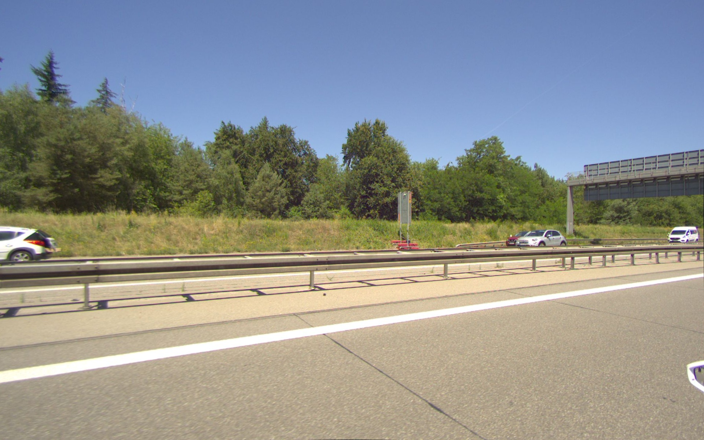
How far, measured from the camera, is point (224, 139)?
61167 millimetres

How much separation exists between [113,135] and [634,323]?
138 ft

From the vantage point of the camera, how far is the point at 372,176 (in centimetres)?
5156

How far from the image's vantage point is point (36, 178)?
103ft

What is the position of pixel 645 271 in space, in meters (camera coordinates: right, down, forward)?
(8.86, 1.43, 11.02)

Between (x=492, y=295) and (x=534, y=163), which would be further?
(x=534, y=163)

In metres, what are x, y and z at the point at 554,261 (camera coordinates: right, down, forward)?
(7.43, 1.41, 13.44)

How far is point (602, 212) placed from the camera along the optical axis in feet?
237

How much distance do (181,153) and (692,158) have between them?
194 feet

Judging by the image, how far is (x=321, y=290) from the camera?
732 centimetres

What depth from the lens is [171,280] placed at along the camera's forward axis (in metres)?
8.31

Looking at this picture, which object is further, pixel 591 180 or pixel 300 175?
pixel 300 175

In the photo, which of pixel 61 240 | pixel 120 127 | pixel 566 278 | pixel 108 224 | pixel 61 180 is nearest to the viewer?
pixel 566 278

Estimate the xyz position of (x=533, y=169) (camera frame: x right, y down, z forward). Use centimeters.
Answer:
(3462, -985, 6982)

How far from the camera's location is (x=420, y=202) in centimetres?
5092

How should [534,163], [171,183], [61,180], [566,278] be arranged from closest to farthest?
1. [566,278]
2. [61,180]
3. [171,183]
4. [534,163]

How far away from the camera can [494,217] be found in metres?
47.0

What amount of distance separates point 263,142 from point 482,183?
109 feet

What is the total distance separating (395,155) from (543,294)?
43.3m

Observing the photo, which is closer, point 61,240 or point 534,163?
point 61,240

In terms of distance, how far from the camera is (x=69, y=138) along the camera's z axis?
30278mm

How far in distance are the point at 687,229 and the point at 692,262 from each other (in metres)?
46.4

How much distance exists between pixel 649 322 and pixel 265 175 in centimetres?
4750
